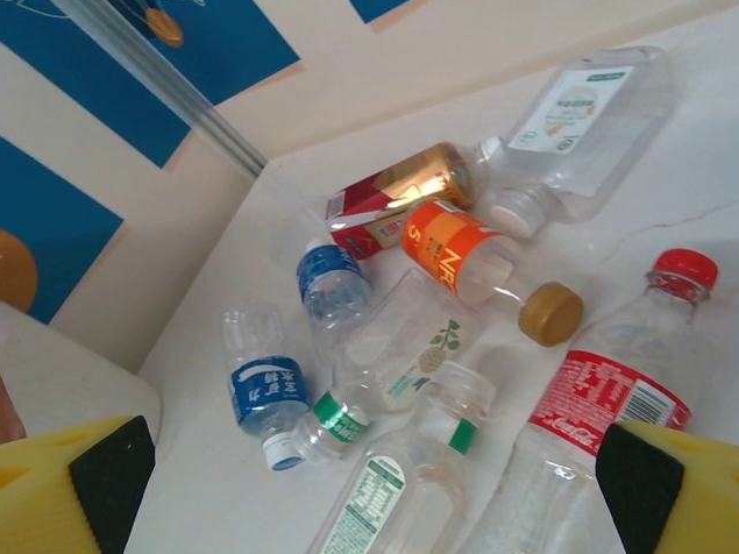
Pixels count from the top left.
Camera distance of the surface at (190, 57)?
Approx. 71.2 cm
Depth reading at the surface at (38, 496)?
Approx. 6.5 cm
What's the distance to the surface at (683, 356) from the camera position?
Approx. 22.6 cm
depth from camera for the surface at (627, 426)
Approx. 8.6 cm
